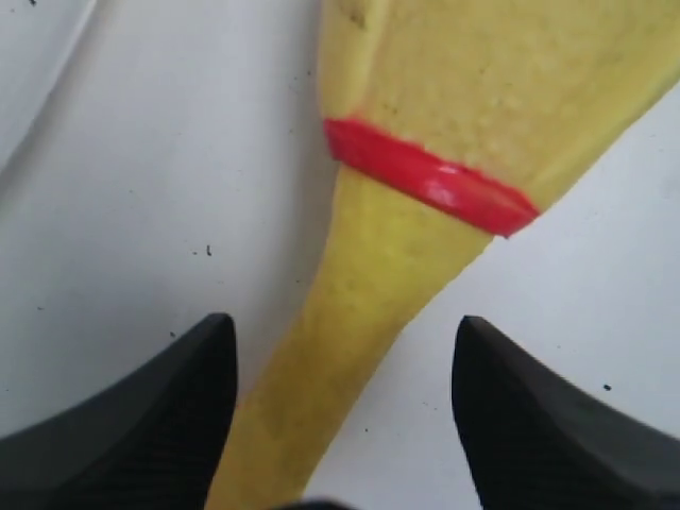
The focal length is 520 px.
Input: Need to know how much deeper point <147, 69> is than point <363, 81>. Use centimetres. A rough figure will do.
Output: Approx. 5 cm.
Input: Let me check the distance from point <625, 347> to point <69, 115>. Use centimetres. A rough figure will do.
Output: Approx. 19 cm.
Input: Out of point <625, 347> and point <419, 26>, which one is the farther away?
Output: Point <625, 347>.
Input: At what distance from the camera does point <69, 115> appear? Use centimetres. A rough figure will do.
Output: Approx. 16 cm.
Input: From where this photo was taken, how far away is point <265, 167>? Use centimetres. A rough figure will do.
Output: Approx. 16 cm.
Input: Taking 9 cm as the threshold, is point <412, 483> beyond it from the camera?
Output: Yes.
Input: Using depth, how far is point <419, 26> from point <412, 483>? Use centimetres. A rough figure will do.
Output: Approx. 14 cm.
